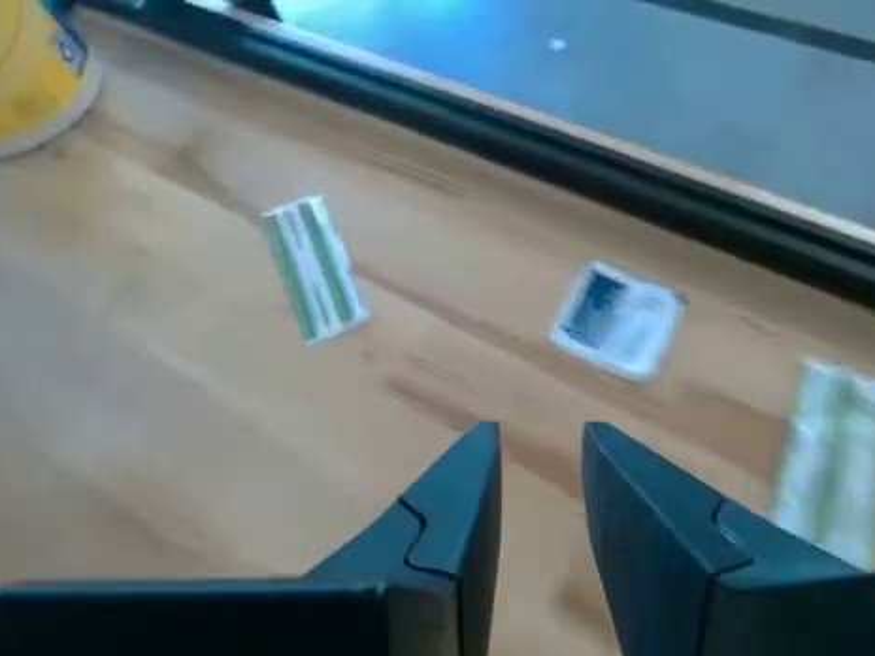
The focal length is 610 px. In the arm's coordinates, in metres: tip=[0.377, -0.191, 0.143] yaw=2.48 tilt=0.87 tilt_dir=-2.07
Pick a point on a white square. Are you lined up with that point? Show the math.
White square: at (615, 313)
Going straight down, the gripper lands at: (588, 571)
Offset right in the picture ≈ 0.021 m
Offset up in the picture ≈ 0.118 m
Picture right, in the arm's axes = (cos(yaw), sin(yaw)) = (cos(2.48), sin(2.48)) = (-0.789, 0.614)
Picture up, in the arm's axes = (-sin(yaw), cos(yaw)) = (-0.614, -0.789)
Move = offset right × picture right + offset up × picture up = 0.021 × (-0.789, 0.614) + 0.118 × (-0.614, -0.789) = (-0.089, -0.080) m
Goal = tip + move = (0.377, -0.191) + (-0.089, -0.080) = (0.288, -0.271) m
Length of the move = √((-0.089)² + (-0.080)²) = 0.120 m
Lined up (within 0.02 m)? 0.120 ≥ 0.02, so no
